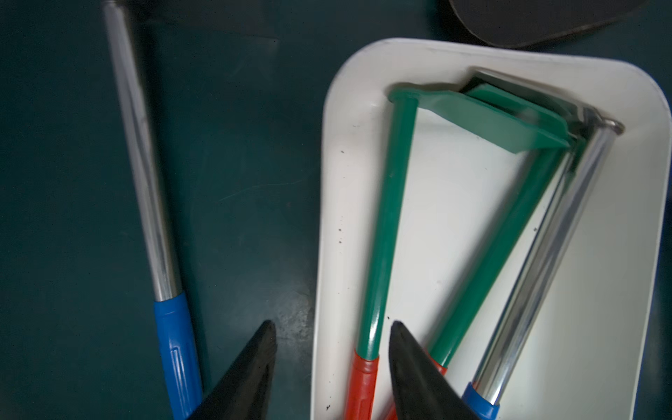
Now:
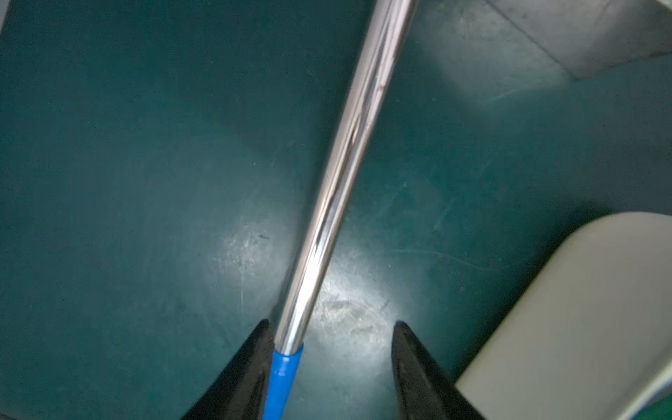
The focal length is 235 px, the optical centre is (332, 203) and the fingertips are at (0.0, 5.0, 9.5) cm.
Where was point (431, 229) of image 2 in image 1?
[240, 172]
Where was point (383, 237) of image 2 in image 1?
[210, 193]
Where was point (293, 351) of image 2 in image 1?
[171, 296]
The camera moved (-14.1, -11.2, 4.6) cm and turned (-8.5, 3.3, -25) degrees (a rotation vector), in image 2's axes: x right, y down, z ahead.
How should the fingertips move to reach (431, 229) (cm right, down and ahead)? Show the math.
In image 1: (240, 172)
Lens distortion: small
With the camera's turn undone = (240, 172) rotated by (8.5, -3.3, 25) degrees = (251, 93)
Disparity in x = 251 - 431 = -180 px
Pixels from centre = 251 - 332 = -81 px
Depth = (focal length * move right - pixels from centre * move ahead) / disparity = (235 * (-14.1) - (-81) * 4.6) / (-180) = (-3313.5 - (-372.6)) / (-180) = -2940.9 / (-180) = 16.3 cm
Right of the camera = (x - centre x) * depth / focal length = (431 - 332) * 16.3 / 235 = 6.9 cm
Down from the camera = (y - centre y) * depth / focal length = (229 - 203) * 16.3 / 235 = 1.8 cm
Offset = (right, down, depth) - fingertips = (6.9, 1.8, 16.3) - (0.0, 5.0, 9.5) = (6.9, -3.2, 6.8) cm
Between the fingers? no
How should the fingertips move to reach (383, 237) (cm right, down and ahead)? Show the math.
In image 1: (210, 193)
Lens distortion: small
With the camera's turn undone = (210, 193) rotated by (8.5, -3.3, 25) degrees = (213, 100)
Disparity in x = 213 - 383 = -170 px
Pixels from centre = 213 - 332 = -119 px
Depth = (focal length * move right - pixels from centre * move ahead) / disparity = (235 * (-14.1) - (-119) * 4.6) / (-170) = (-3313.5 - (-547.4)) / (-170) = -2766.1 / (-170) = 16.3 cm
Right of the camera = (x - centre x) * depth / focal length = (383 - 332) * 16.3 / 235 = 3.5 cm
Down from the camera = (y - centre y) * depth / focal length = (237 - 203) * 16.3 / 235 = 2.4 cm
Offset = (right, down, depth) - fingertips = (3.5, 2.4, 16.3) - (0.0, 5.0, 9.5) = (3.5, -2.6, 6.8) cm
Between the fingers? no
